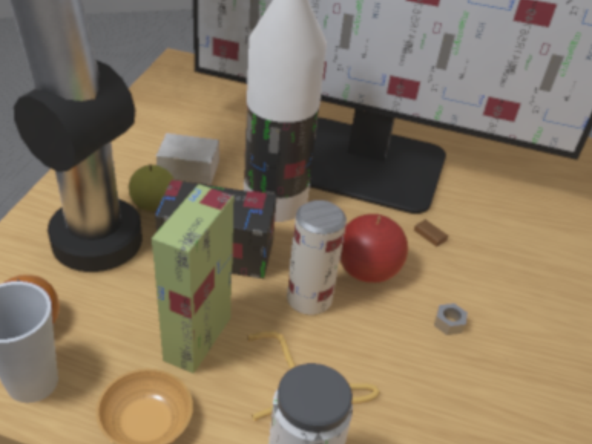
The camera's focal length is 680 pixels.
front-most of the monitor at pixel column 437, row 20, the spot at pixel column 391, row 147 = The monitor at pixel column 437, row 20.
the nut at pixel column 447, row 323 or the spot at pixel column 407, row 159 nearer camera = The nut at pixel column 447, row 323.
the box at pixel column 189, row 158 or the spot at pixel column 240, row 115 nearer camera = The box at pixel column 189, row 158.
the spot at pixel column 425, row 100 or the jar at pixel column 309, row 430 farther away = The spot at pixel column 425, row 100.
deeper of the spot at pixel column 112, row 400 and the spot at pixel column 382, row 91 = The spot at pixel column 382, row 91.
range to the spot at pixel column 267, row 132 = 32.1 inches.
Euclidean distance the jar at pixel column 309, row 430 to the spot at pixel column 382, row 91 = 20.9 inches.
